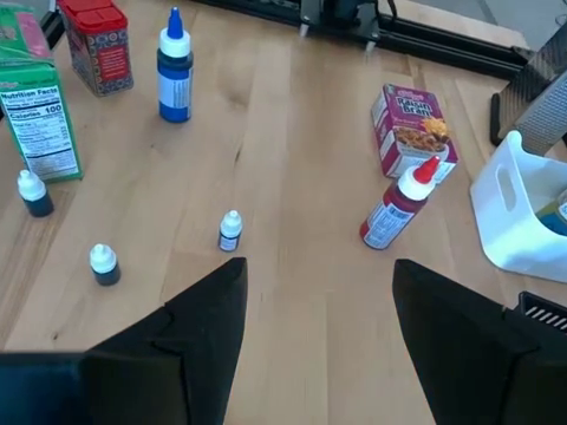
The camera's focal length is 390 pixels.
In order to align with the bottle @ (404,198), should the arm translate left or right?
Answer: right
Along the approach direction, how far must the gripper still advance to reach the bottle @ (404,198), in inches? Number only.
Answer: 8.4
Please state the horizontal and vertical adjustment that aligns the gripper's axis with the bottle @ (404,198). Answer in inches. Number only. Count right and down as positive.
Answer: [3.4, 2.0]
